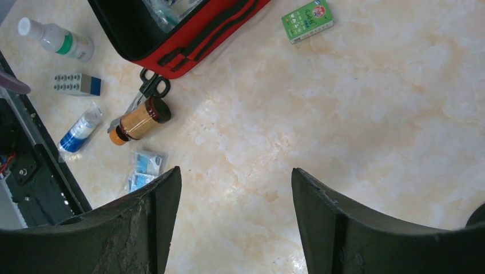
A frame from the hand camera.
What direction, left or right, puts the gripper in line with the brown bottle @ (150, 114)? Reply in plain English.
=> Measured against the claw, the brown bottle @ (150, 114) lies left.
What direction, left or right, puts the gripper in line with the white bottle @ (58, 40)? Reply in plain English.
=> Measured against the claw, the white bottle @ (58, 40) lies left.
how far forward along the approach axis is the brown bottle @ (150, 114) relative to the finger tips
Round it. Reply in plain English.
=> Moving straight along its axis, the tool tip reaches the level of the brown bottle @ (150, 114) after 7 in.
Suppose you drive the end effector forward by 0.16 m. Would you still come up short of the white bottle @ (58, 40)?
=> yes
